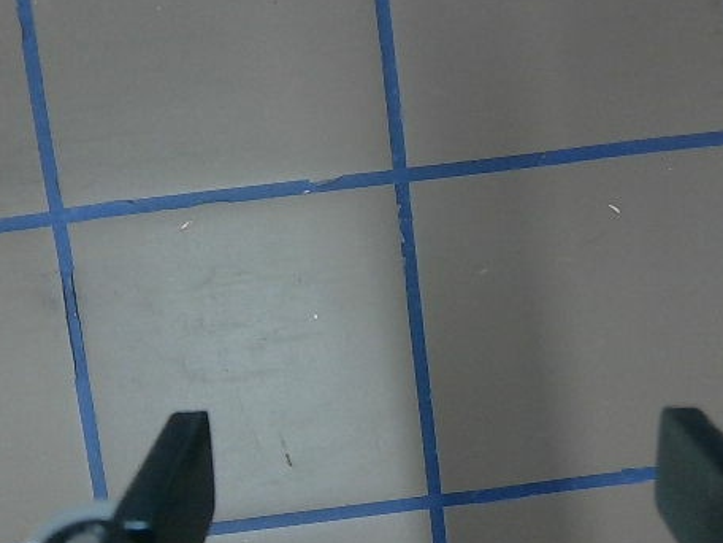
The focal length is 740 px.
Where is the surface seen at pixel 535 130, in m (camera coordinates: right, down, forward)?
(0.121, -0.098, 0.510)

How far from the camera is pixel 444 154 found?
51.2 centimetres

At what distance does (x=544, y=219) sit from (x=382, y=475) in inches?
8.57

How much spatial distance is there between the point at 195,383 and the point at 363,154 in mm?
201

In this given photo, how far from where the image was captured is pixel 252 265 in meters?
0.523

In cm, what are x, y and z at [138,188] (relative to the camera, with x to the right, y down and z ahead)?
(-15.4, -5.8, 51.6)

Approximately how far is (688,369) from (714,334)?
0.031m

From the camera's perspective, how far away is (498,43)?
1.646 feet

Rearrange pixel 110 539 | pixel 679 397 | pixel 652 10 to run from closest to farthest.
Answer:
pixel 110 539 < pixel 652 10 < pixel 679 397

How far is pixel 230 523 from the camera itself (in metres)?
0.549

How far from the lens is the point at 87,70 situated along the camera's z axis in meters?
0.505

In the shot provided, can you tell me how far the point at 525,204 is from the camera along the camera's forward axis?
51.7 cm

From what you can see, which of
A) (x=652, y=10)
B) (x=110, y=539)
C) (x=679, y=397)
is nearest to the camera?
(x=110, y=539)

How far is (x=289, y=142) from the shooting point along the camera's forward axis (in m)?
0.511

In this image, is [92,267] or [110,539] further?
[92,267]

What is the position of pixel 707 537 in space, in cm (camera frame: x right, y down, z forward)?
(5.7, 4.4, 12.2)

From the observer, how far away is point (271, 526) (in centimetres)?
55.0

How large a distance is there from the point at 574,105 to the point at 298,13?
0.656 ft

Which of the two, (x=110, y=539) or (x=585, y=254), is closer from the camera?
(x=110, y=539)

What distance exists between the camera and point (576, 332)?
529 millimetres

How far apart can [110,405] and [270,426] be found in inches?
4.52

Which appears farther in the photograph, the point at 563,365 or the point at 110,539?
the point at 563,365

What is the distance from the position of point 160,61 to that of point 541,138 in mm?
267
